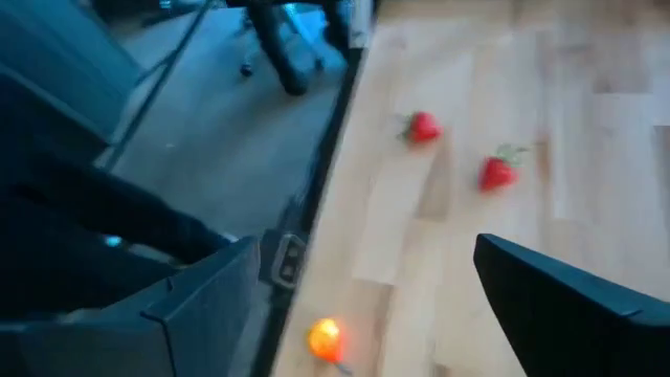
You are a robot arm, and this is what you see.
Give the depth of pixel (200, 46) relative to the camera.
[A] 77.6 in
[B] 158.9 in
[A]
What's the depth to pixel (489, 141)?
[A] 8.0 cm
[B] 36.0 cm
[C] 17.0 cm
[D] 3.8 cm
[B]
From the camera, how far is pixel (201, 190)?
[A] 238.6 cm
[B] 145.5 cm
[B]
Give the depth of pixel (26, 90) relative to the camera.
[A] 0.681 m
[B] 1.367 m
[B]
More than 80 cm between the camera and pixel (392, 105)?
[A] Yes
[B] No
[B]
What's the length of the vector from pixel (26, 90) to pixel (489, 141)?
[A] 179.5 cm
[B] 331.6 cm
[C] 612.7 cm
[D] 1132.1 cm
[A]
